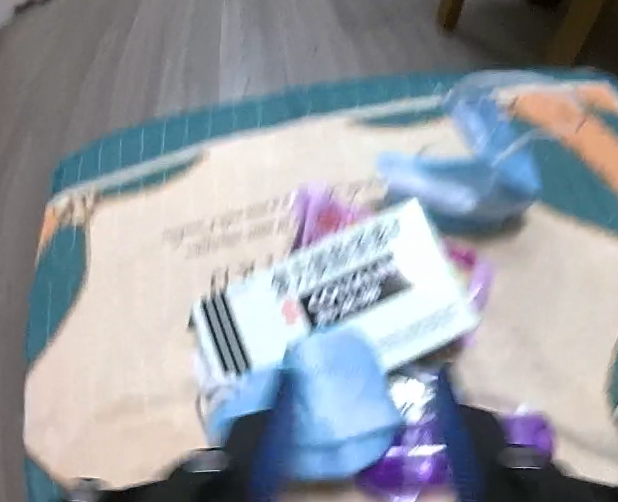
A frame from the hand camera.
Tell me if the pale blue wad at (x=335, y=413) is nearer to the camera than 0.1m.
No.

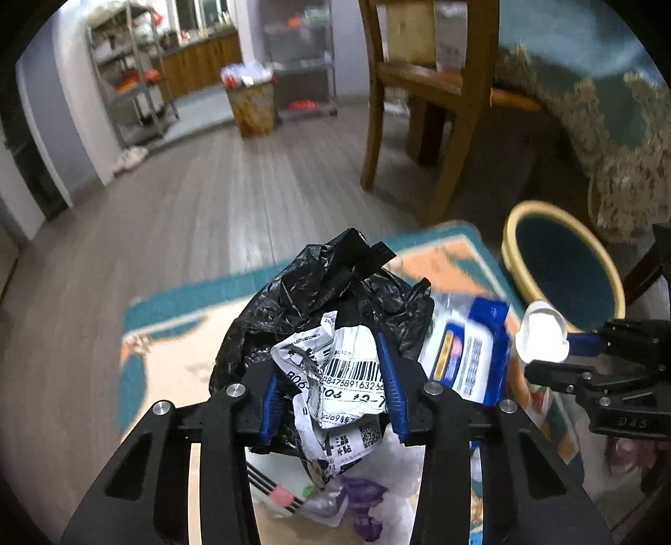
Tell me if the surface at (x=440, y=299) is nearer to the camera than 0.6m.
Yes.

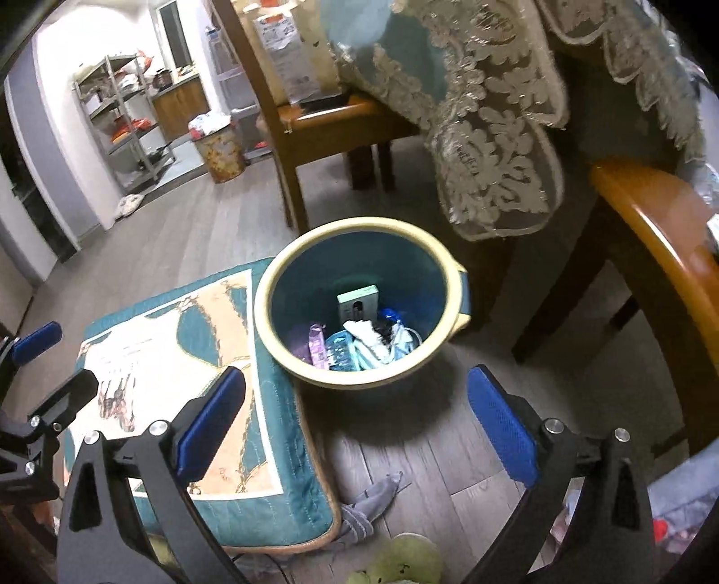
Tell me if the surface at (x=522, y=408) is nearer to the camera than 0.06m.
No.

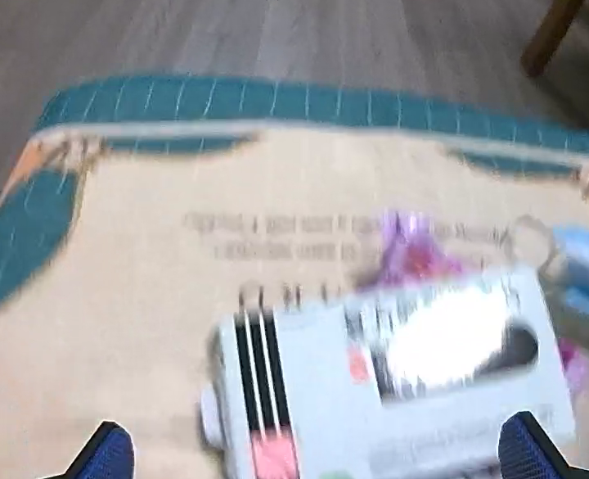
Tell me if the patterned mat at (x=122, y=323) is nearer to the camera than 0.09m.
No.

